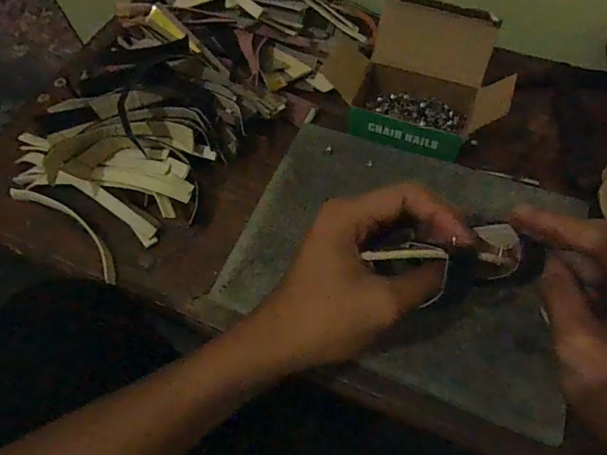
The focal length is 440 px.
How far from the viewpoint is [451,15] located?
0.429 metres

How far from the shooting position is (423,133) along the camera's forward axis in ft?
1.436

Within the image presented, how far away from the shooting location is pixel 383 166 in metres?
0.437

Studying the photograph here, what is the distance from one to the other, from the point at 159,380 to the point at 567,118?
18.62 inches

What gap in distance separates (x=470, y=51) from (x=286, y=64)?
203 mm

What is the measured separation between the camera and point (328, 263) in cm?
23.6

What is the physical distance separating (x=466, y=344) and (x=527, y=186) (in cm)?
17.7

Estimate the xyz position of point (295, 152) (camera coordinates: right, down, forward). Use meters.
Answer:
(-0.008, -0.079, 0.459)

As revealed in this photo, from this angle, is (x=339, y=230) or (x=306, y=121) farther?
(x=306, y=121)

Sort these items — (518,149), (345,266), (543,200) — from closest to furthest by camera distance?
1. (345,266)
2. (543,200)
3. (518,149)

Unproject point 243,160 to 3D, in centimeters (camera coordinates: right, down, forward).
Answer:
(-6.4, -7.3, 46.8)

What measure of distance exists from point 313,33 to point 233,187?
0.219m

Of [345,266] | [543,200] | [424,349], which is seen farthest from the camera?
[543,200]

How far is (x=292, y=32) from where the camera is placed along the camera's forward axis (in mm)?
494

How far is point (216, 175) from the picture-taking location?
0.458 m

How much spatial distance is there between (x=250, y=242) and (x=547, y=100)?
0.372m

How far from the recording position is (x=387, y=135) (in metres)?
0.451

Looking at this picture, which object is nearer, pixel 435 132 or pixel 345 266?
pixel 345 266

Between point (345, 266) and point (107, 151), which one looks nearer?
point (345, 266)

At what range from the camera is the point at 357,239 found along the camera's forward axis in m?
0.236

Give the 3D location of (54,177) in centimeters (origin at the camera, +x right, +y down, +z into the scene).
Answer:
(-22.3, -4.5, 40.3)

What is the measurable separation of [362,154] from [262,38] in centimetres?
19.4

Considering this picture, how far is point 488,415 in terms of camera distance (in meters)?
0.339
